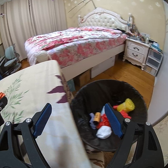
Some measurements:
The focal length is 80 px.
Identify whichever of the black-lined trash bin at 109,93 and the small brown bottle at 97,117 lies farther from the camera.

The black-lined trash bin is farther.

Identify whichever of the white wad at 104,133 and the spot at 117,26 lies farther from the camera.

The spot at 117,26 is farther.

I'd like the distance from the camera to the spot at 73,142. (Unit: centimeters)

That's 11.6 centimeters.

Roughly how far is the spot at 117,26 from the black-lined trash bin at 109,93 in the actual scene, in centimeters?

Around 203.9 centimeters.

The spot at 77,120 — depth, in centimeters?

24.1 centimeters.

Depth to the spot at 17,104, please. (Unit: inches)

It's about 6.5 inches away.

